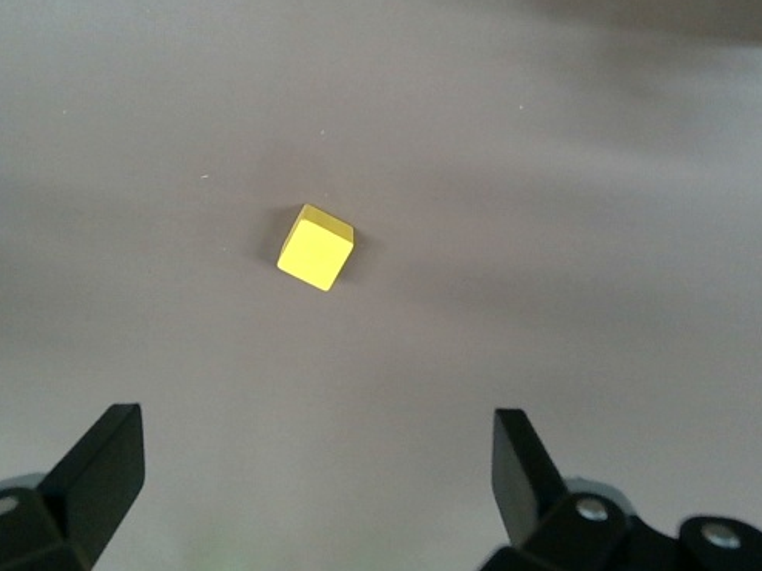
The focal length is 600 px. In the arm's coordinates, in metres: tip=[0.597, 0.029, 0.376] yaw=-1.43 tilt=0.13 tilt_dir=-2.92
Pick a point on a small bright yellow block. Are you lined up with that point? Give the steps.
Small bright yellow block: pixel (316, 249)
Spot straight below the gripper: (342, 170)
Offset right in the image ≈ -0.021 m
Offset up in the image ≈ -0.058 m
Image right, in the arm's axes = (cos(yaw), sin(yaw)) = (cos(-1.43), sin(-1.43)) = (0.140, -0.990)
Image up, in the arm's axes = (-sin(yaw), cos(yaw)) = (0.990, 0.140)
Move = offset right × image right + offset up × image up = -0.021 × (0.140, -0.990) + (-0.058) × (0.990, 0.140) = (-0.060, 0.013) m
New position = tip + move = (0.597, 0.029) + (-0.060, 0.013) = (0.537, 0.042) m
Distance to move = √((-0.060)² + 0.013²) = 0.061 m
Lined up (within 0.02 m)? 0.061 ≥ 0.02, so no
